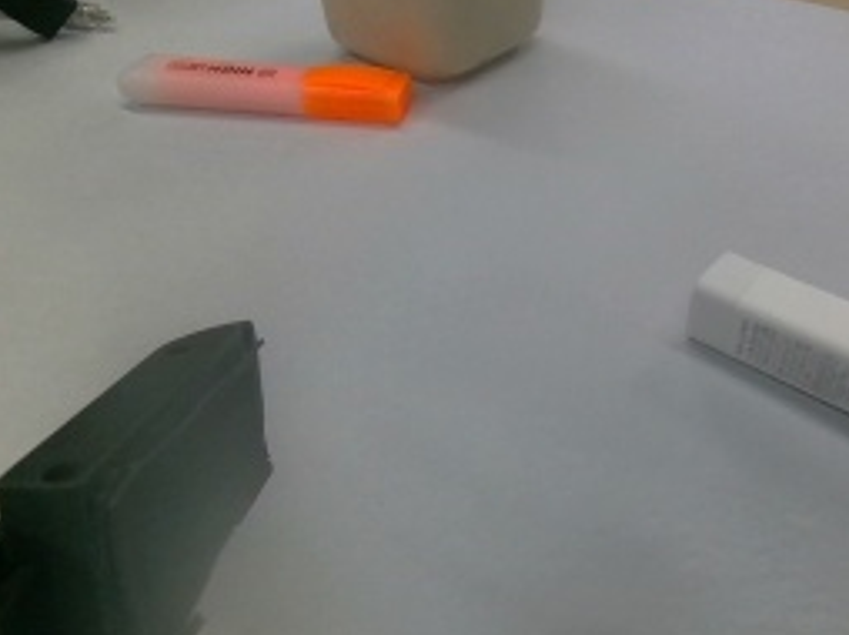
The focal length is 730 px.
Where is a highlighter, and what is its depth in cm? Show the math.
Location: (359, 95)
Endpoints: (118, 81), (409, 96)
Span in pixels = sqrt((409 - 118)^2 + (96 - 81)^2) = 291 px
Physical span: about 12.2 cm
Distance from the camera = focal length * physical span / span in pixels = 730 * 12.2 / 291 = 30.6 cm
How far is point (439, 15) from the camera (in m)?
0.29
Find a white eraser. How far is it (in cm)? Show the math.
Location: (807, 335)
Endpoints: (773, 377), (811, 288)
Span in pixels = sqrt((811 - 773)^2 + (377 - 288)^2) = 97 px
Physical span: about 2.4 cm
Distance from the camera = focal length * physical span / span in pixels = 730 * 2.4 / 97 = 18.1 cm
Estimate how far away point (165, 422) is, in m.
0.07
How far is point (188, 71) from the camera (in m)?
0.29
